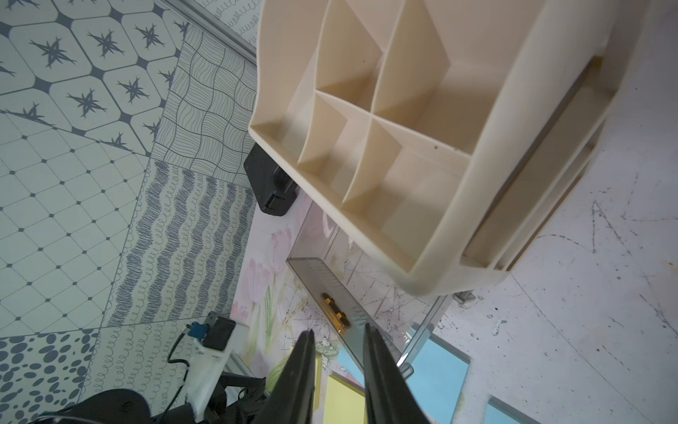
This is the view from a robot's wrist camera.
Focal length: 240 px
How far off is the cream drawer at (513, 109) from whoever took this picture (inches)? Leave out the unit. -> 2.9
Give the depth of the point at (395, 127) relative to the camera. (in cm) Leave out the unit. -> 10.7
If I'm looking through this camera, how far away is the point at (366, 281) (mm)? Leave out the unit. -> 402
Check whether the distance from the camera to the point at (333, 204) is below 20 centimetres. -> yep
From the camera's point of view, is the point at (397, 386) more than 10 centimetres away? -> nope
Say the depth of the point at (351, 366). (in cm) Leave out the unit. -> 38.1
